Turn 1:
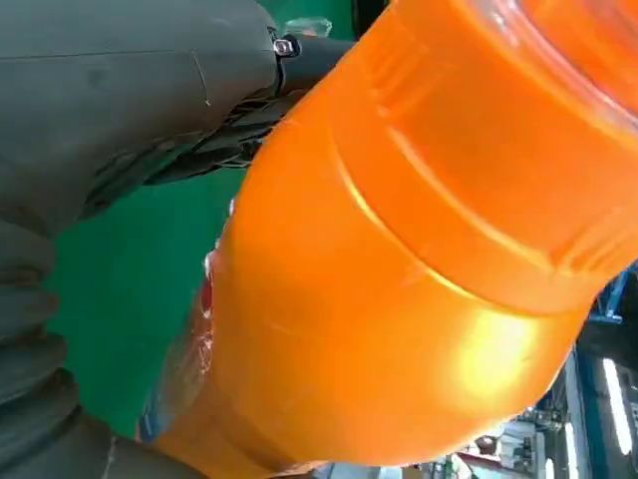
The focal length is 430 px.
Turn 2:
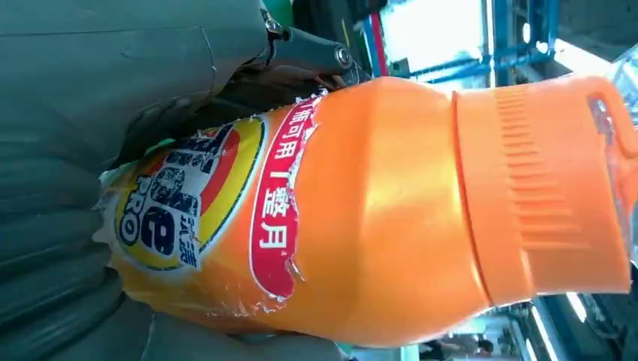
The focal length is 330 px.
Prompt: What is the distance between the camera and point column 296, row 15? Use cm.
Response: 85.6cm

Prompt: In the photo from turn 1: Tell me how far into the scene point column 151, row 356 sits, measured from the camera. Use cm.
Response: 36.4cm

